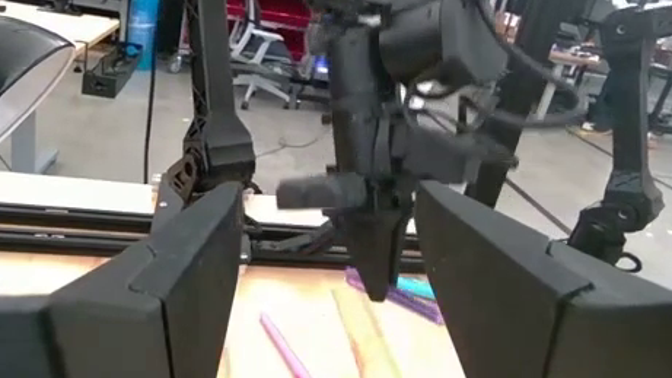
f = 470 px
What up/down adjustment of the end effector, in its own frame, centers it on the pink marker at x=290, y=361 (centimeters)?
It's 32.7 centimeters down in the gripper's frame.
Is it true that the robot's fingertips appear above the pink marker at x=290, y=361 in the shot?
Yes.
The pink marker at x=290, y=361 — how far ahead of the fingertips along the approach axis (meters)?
Roughly 0.264 meters ahead of the tips.
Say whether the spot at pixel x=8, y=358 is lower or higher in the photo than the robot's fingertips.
In the photo, the spot at pixel x=8, y=358 appears lower than the robot's fingertips.
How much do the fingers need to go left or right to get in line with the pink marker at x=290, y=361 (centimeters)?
Close to 1.0 centimeters to the left.
